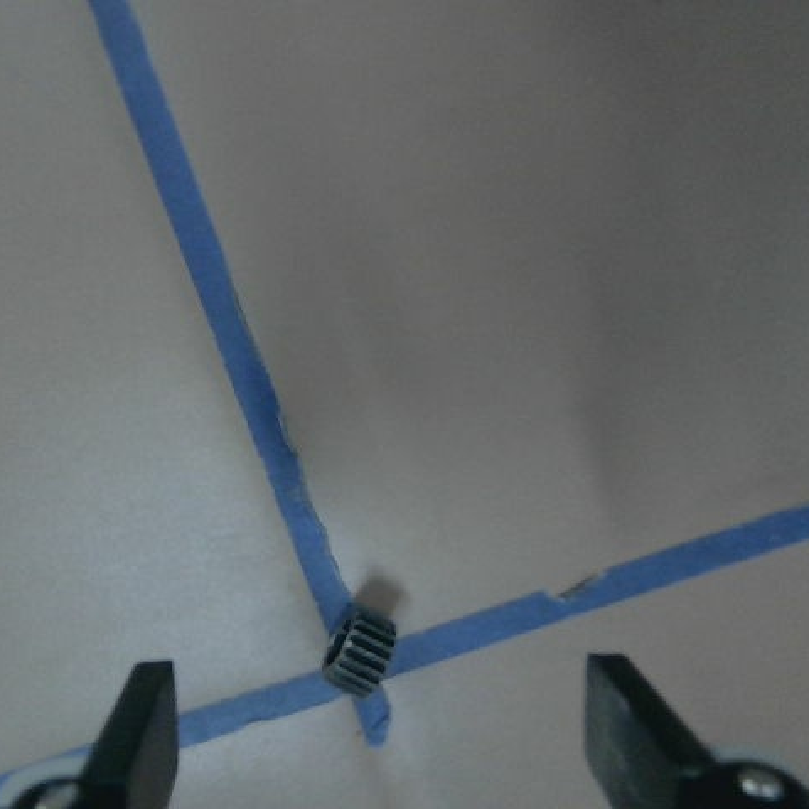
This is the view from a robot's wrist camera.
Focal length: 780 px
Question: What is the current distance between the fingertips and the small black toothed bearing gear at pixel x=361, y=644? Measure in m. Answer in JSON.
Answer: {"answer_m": 0.049}

